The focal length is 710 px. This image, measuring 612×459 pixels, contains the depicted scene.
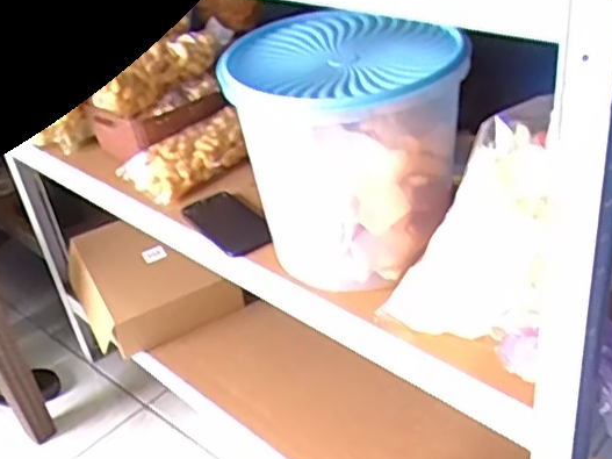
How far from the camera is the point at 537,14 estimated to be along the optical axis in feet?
1.552

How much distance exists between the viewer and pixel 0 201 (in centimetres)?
174.6

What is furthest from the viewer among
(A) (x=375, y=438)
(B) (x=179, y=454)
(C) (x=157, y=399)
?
(C) (x=157, y=399)

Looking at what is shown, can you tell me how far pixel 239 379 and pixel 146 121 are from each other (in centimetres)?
48.9

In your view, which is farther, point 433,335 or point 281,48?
point 281,48

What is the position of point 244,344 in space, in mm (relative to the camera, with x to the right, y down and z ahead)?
(-110, 206, 1268)

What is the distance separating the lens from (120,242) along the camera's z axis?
1.417m

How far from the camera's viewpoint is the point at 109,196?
3.659 ft

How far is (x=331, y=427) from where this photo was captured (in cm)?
119.0

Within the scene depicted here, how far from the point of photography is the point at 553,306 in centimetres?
57.1

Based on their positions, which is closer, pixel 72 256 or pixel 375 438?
pixel 375 438

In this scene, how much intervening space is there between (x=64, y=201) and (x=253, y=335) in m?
0.564

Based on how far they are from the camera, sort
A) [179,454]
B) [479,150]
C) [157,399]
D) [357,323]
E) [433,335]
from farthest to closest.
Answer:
[157,399] → [179,454] → [357,323] → [433,335] → [479,150]

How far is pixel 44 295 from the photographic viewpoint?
180.7 centimetres

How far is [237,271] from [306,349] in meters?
0.358

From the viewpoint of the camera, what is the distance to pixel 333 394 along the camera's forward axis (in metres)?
1.193

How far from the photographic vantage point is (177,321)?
1.286 m

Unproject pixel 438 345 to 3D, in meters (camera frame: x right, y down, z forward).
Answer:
(0.132, 0.116, 0.704)

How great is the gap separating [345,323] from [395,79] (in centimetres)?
27.4

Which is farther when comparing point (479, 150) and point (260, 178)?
point (260, 178)

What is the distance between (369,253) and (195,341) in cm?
61.2

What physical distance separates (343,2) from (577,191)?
34.4 centimetres

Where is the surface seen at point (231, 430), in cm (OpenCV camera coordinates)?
(-12.6, 34.1, 120.1)
